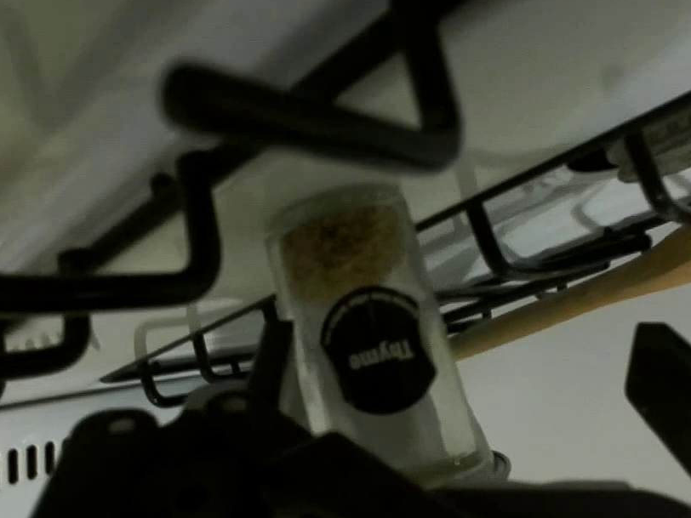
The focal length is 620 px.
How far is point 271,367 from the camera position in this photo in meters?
0.13

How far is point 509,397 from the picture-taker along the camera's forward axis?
0.56 meters

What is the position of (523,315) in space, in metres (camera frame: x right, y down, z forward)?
(0.100, 0.032, 0.351)

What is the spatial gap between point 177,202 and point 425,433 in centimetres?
8.6

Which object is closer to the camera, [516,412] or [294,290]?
[294,290]

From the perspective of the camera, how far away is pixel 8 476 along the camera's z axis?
36.6 centimetres

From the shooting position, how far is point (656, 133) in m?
0.25

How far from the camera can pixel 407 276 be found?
177mm

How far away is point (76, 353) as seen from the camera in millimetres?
155

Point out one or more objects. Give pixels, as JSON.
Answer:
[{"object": "clear jar labelled Thyme", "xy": [380, 350]}]

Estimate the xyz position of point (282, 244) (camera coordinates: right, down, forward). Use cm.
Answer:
(-1.9, -0.4, 18.5)

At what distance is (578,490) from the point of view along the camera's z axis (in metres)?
0.10

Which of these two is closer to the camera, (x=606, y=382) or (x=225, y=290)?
(x=225, y=290)

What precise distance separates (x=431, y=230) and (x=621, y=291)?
102mm

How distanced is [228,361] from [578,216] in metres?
0.23

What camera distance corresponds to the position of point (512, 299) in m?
0.34

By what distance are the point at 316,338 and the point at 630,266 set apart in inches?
6.42

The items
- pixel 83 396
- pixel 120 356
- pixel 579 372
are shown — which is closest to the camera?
pixel 120 356
